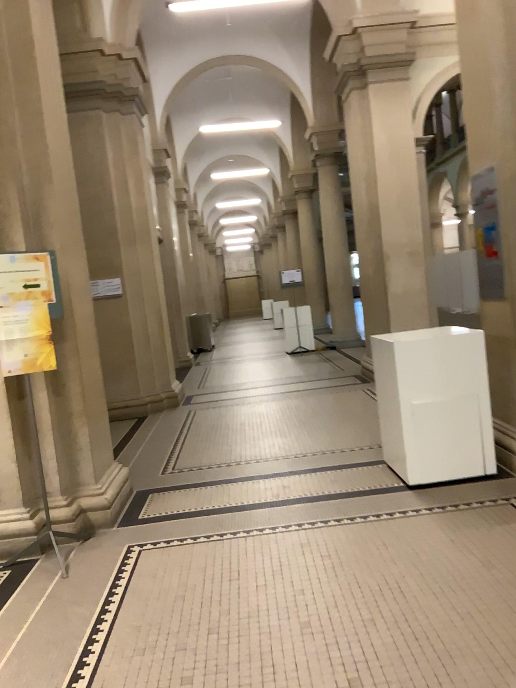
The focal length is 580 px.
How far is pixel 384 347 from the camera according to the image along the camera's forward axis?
3877 mm

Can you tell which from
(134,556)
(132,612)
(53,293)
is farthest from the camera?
(53,293)

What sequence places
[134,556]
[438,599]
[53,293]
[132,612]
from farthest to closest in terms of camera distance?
1. [53,293]
2. [134,556]
3. [132,612]
4. [438,599]

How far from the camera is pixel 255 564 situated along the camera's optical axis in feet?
9.89

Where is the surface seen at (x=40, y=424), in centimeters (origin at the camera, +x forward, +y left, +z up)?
(365, 139, -52)

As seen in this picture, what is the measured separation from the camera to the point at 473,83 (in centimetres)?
396

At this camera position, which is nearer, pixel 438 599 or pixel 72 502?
pixel 438 599

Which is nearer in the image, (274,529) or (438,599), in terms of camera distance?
(438,599)

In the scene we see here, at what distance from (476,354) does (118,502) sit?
2.60m

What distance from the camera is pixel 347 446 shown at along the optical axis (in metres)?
4.89

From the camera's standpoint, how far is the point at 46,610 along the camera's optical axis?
110 inches

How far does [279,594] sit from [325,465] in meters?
1.87

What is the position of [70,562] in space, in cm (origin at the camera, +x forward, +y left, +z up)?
(329, 108, -125)

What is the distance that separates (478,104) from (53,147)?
285 cm

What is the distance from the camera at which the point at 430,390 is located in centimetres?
381

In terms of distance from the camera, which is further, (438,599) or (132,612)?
(132,612)

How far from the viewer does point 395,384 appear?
3.85 meters

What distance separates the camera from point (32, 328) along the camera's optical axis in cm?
335

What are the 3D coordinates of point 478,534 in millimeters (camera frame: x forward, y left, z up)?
(3072, -1170, -1028)

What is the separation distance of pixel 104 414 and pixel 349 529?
1929 millimetres

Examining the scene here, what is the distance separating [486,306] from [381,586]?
7.89 ft

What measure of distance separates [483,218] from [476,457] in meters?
1.65

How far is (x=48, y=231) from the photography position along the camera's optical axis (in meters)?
3.71
